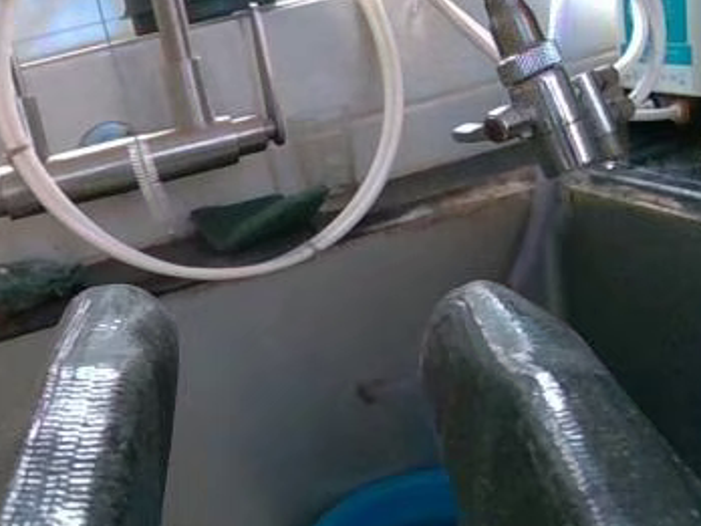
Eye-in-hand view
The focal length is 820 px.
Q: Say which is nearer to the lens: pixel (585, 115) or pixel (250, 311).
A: Pixel (585, 115)
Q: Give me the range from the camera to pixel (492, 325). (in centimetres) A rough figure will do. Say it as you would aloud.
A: Nine centimetres
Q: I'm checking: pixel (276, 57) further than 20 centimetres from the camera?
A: Yes
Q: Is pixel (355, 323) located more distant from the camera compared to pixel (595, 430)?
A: Yes
